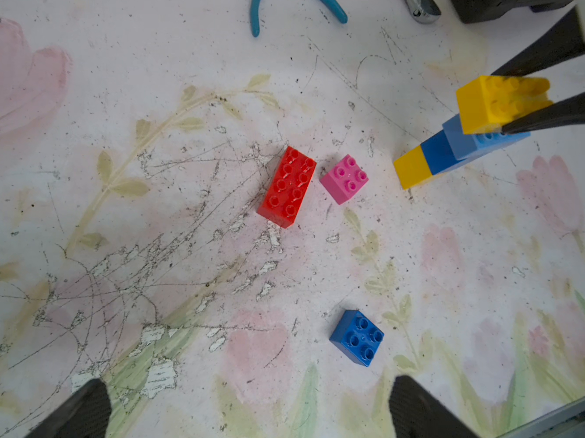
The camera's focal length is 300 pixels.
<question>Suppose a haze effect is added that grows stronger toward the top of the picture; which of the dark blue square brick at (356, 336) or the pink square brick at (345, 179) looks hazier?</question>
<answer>the pink square brick</answer>
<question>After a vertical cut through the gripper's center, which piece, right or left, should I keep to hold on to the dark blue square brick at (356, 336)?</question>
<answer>right</answer>
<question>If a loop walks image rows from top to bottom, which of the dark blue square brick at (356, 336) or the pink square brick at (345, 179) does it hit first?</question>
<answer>the pink square brick</answer>
